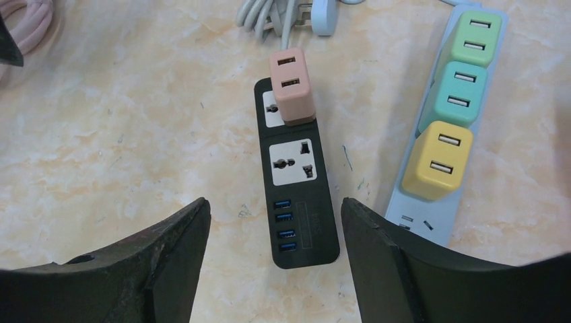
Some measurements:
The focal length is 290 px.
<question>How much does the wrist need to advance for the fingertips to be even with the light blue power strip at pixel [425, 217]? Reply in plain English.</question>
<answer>0.021 metres more.</answer>
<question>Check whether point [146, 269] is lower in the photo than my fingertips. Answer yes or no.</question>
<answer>Yes.</answer>
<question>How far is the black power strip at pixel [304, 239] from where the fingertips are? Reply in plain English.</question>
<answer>0.070 metres in a straight line.</answer>
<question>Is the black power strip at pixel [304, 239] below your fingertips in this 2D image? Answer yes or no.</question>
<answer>Yes.</answer>
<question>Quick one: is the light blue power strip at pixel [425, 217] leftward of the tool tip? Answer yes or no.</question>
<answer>no</answer>
